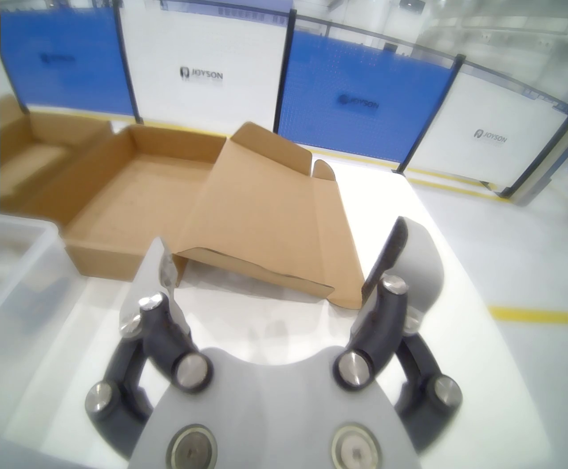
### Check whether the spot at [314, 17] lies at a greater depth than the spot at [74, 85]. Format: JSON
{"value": false}

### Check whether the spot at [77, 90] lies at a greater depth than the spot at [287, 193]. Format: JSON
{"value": true}

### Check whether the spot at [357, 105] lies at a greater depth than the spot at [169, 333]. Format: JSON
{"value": true}

